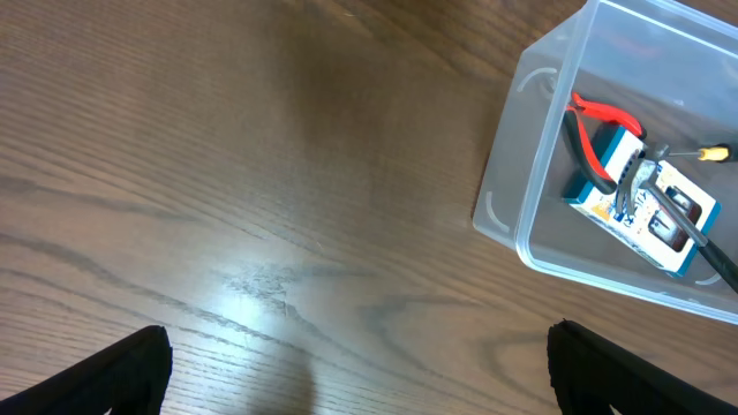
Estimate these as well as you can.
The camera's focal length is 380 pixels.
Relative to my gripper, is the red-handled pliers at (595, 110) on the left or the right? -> Right.
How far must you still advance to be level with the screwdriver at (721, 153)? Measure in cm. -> 25.7 centimetres.
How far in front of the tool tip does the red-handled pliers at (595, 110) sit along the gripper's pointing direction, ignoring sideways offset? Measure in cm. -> 26.0 centimetres.
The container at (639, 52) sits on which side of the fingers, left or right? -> Right.
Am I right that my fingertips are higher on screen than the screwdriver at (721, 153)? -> No.
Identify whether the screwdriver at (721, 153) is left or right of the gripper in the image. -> Right.
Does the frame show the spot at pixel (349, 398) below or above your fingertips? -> Below.
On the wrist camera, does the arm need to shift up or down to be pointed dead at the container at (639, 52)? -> Up.
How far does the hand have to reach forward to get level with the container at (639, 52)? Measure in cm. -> 24.2 centimetres.
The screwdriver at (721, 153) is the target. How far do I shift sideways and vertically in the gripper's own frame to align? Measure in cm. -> 32.0 centimetres right, 3.3 centimetres down.
